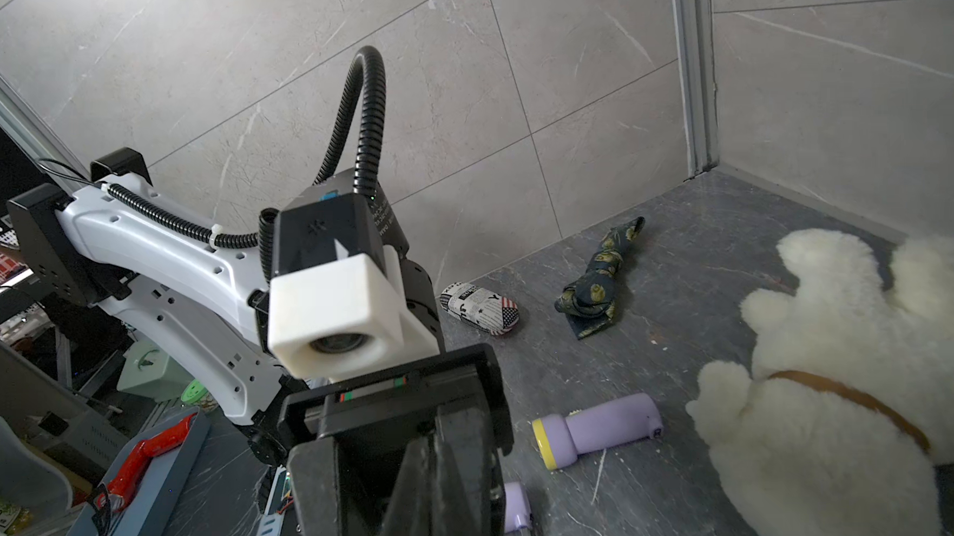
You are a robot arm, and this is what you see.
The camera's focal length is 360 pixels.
<question>how far in front of the tool tip is the cloth near (585, 300), along the approach
[cm]</question>
<answer>Approximately 35.4 cm</answer>
<question>how far in front of the tool tip is the white plush toy near (860, 388), along the approach
[cm]</question>
<answer>Approximately 12.3 cm</answer>
<question>lateral delta fingertips to the white plush toy near (860, 388)
[cm]</question>
<answer>29.0 cm right</answer>
<question>how far is the cloth near (585, 300) off the gripper centerline, left or right in cm?</question>
<answer>20.2 cm right</answer>
